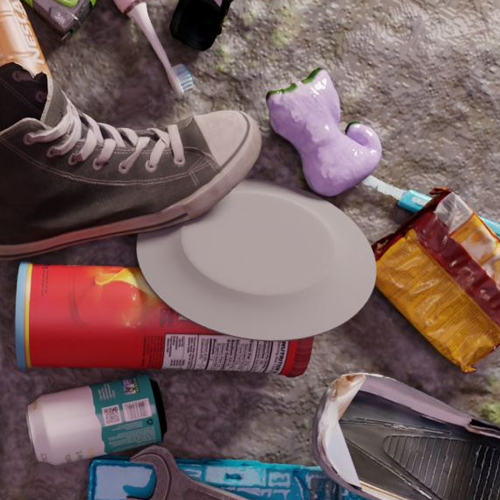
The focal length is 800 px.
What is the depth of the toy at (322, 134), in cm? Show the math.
Edge pixels: (295, 82), (359, 183)
Actual size across the line of sight ≈ 9.7 cm
Size in the image = sqrt((359 - 295)^2 + (183 - 82)^2) = 120 px
Distance = focal length * actual size / size in the image = 800 * 9.7 / 120 = 64.7 cm
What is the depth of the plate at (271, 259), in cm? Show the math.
Edge pixels: (137, 259), (375, 259)
Actual size across the line of sight ≈ 17.7 cm
Size in the image = 375 - 137 = 238 px
Distance = focal length * actual size / size in the image = 800 * 17.7 / 238 = 59.5 cm
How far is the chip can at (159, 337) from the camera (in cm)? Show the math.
Edge pixels: (14, 330), (312, 339)
Actual size across the line of sight ≈ 22.6 cm
Size in the image = sqrt((312 - 14)^2 + (339 - 330)^2) = 298 px
Distance = focal length * actual size / size in the image = 800 * 22.6 / 298 = 60.7 cm
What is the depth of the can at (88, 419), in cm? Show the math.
Edge pixels: (28, 433), (162, 405)
Actual size across the line of sight ≈ 10.5 cm
Size in the image = sqrt((162 - 28)^2 + (433 - 405)^2) = 137 px
Distance = focal length * actual size / size in the image = 800 * 10.5 / 137 = 61.3 cm
